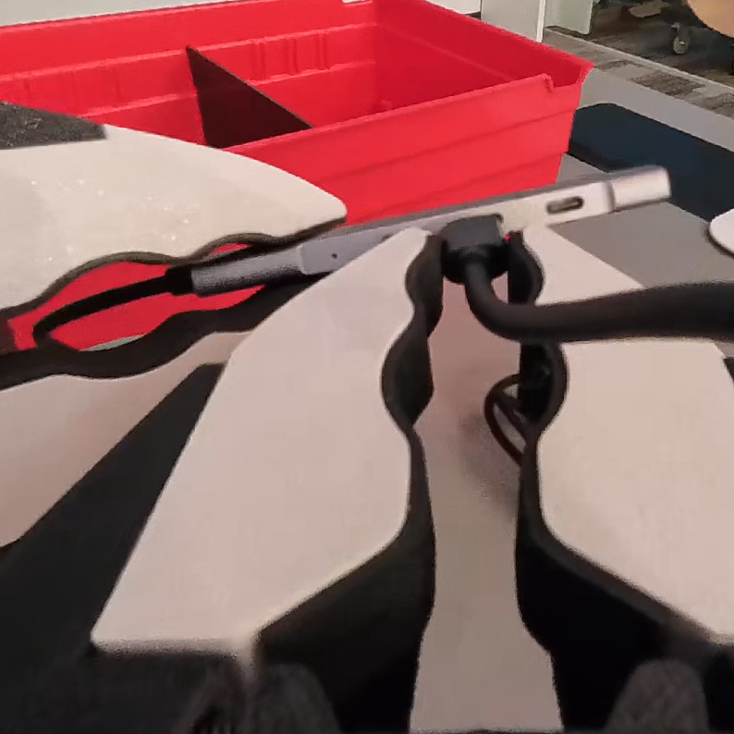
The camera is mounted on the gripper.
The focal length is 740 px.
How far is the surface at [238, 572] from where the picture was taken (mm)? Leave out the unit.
75
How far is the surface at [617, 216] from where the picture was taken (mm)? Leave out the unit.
451
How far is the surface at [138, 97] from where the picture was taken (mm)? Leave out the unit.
459
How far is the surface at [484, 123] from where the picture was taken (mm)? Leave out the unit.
351
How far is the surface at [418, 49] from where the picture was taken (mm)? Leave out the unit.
482
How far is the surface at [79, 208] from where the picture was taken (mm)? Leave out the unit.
138
